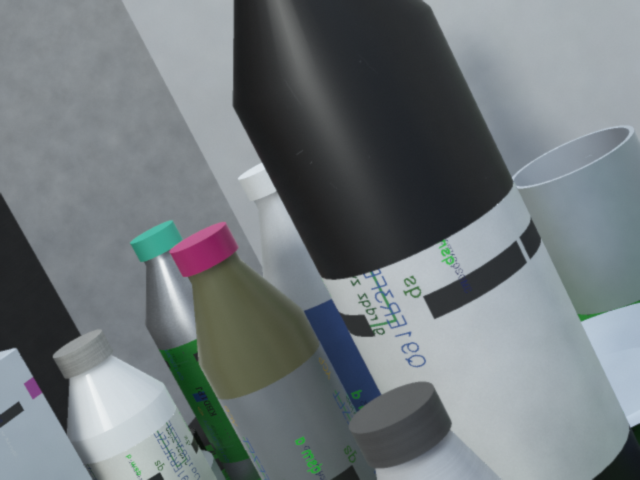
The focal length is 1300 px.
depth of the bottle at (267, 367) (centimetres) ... 59.6
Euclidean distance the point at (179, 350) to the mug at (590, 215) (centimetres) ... 26.1
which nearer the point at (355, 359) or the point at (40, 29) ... point at (355, 359)
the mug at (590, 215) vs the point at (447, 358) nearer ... point at (447, 358)
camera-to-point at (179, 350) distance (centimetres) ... 79.3
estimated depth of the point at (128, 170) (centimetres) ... 391.0
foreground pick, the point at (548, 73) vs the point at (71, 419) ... point at (71, 419)
